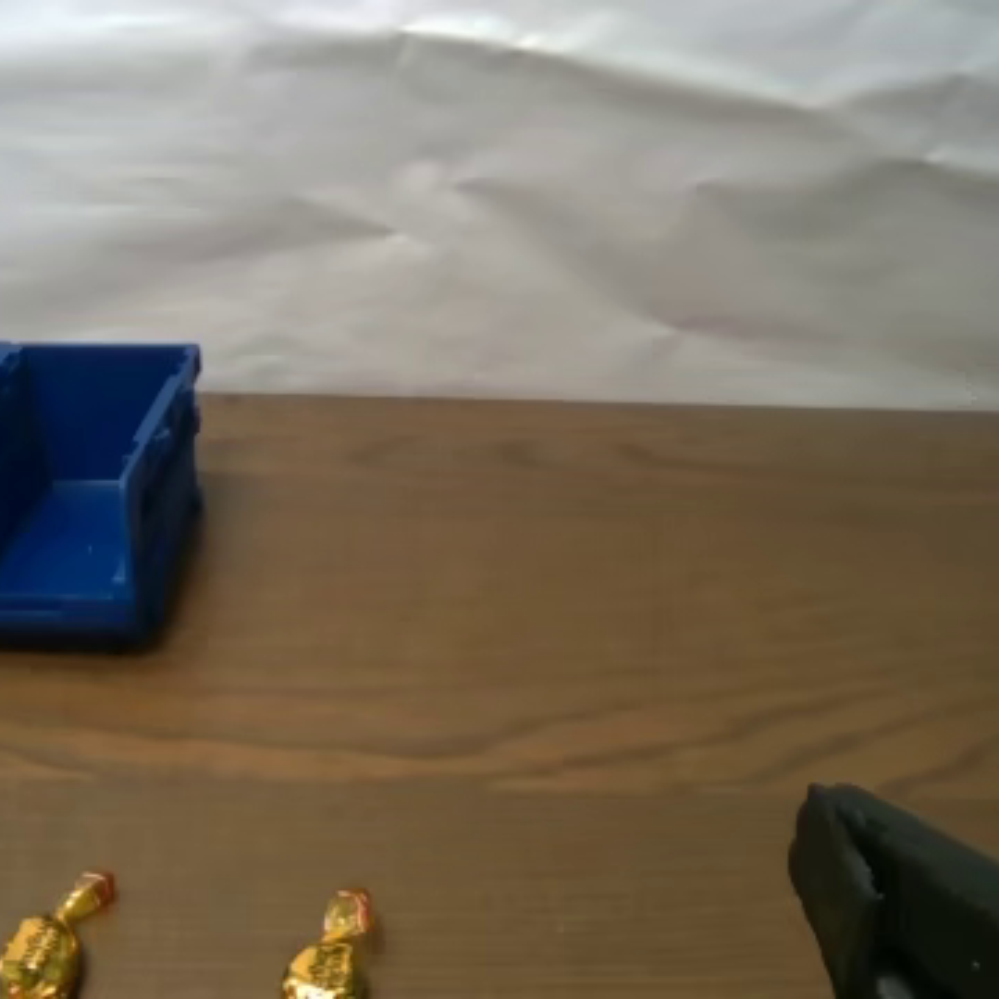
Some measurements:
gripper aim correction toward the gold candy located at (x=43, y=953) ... 9.8 centimeters to the left; 15.8 centimeters down
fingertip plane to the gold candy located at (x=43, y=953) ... 9.0 centimeters
